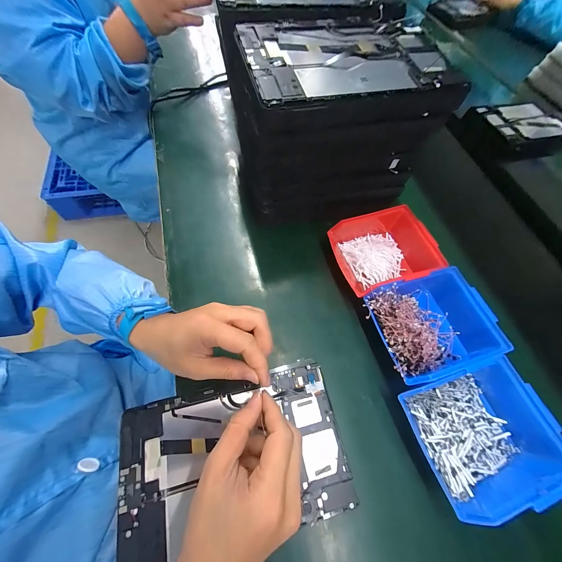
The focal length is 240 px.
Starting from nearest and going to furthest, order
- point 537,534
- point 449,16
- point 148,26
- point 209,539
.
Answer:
point 209,539 < point 537,534 < point 148,26 < point 449,16

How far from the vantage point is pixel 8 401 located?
0.231m

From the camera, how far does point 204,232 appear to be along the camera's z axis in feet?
1.381

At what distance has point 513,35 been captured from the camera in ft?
2.776

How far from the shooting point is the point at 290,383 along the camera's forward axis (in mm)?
307

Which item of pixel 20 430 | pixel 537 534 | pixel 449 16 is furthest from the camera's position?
pixel 449 16

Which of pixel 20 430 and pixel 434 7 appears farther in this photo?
pixel 434 7

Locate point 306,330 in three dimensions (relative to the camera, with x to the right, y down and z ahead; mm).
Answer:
(37, 73, 356)

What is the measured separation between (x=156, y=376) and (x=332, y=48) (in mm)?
545

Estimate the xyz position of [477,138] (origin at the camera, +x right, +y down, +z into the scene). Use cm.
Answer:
(48.9, -35.4, 60.7)

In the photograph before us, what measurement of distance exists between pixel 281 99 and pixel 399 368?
0.319m

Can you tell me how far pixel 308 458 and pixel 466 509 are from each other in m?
0.159

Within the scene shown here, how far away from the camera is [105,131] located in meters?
0.613

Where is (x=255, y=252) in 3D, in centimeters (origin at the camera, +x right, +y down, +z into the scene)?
(-4.3, -4.8, 40.8)

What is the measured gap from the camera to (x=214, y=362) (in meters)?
0.234

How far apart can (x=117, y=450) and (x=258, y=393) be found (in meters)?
0.213

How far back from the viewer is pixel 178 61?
0.648 meters

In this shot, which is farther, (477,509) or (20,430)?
(477,509)

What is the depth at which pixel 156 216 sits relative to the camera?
35.09 inches

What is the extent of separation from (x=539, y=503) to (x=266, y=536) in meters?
0.259

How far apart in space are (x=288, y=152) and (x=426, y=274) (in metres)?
0.239

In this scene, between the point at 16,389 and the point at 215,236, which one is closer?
the point at 16,389

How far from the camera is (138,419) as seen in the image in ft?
0.914
